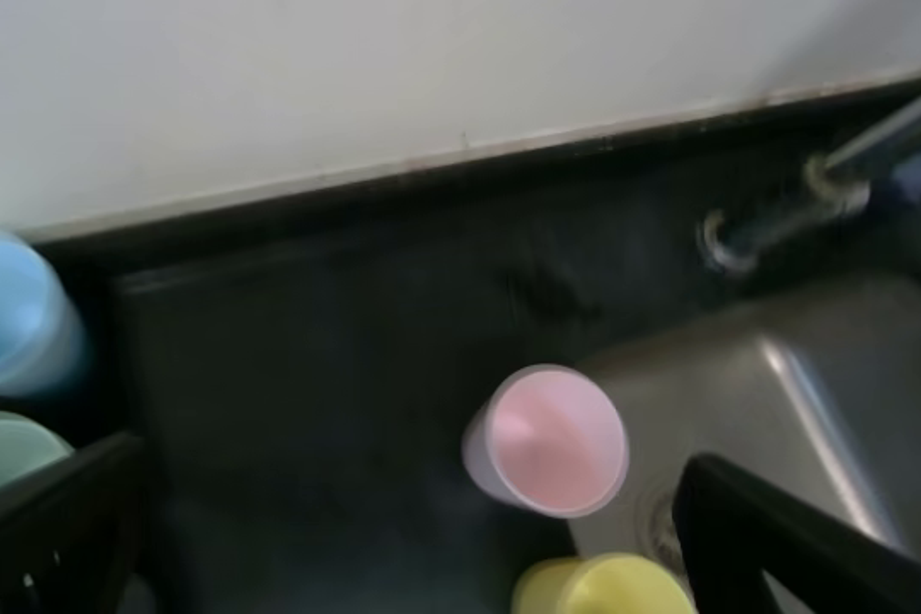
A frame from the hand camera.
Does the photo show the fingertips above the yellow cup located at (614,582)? yes
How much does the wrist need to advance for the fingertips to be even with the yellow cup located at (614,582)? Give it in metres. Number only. 0.129
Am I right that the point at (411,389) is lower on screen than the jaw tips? no
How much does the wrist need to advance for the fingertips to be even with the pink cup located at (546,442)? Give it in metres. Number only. 0.192
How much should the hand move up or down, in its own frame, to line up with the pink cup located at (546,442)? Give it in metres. 0.144 down
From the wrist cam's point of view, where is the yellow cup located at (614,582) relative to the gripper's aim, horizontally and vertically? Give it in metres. 0.112 to the right, then 0.182 down
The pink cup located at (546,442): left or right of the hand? right
